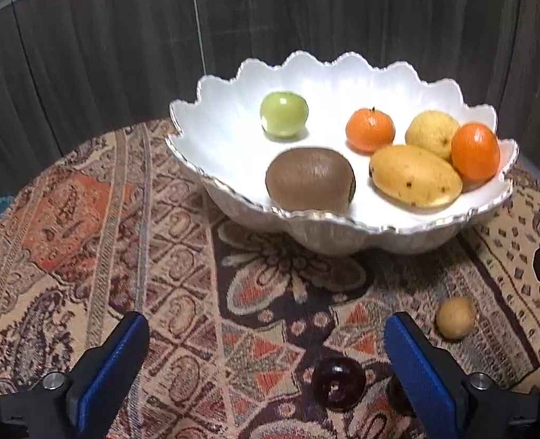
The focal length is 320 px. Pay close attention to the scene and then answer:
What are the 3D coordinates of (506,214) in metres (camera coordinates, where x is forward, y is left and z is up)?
(0.231, -0.210, 0.006)

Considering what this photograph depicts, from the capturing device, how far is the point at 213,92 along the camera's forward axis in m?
0.30

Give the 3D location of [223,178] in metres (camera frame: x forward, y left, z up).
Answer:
(0.246, 0.036, 0.031)

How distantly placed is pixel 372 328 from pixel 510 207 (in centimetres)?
18.9

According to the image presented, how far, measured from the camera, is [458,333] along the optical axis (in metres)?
0.15

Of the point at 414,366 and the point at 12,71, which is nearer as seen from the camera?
the point at 414,366

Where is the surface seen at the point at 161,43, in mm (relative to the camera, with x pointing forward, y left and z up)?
(584, 227, 374)

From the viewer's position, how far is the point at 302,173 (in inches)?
7.85

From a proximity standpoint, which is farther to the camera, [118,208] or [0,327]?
[118,208]

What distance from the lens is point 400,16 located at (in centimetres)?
58.3

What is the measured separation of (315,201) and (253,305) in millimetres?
74

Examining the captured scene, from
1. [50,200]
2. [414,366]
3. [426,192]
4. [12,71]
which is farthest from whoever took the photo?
[12,71]

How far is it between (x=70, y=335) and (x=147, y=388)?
0.07 m

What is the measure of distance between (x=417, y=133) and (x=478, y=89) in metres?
0.34

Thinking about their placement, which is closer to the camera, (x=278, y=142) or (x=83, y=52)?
(x=278, y=142)

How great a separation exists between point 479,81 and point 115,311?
0.60 meters

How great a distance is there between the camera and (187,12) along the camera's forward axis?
55.4 cm

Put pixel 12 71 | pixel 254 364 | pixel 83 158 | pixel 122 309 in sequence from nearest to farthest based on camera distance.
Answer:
pixel 254 364 → pixel 122 309 → pixel 83 158 → pixel 12 71

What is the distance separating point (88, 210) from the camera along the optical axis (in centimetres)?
26.1

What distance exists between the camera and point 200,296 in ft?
0.64

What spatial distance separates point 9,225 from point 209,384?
26.7 centimetres

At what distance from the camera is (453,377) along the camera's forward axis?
0.215ft

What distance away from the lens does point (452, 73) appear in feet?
1.62
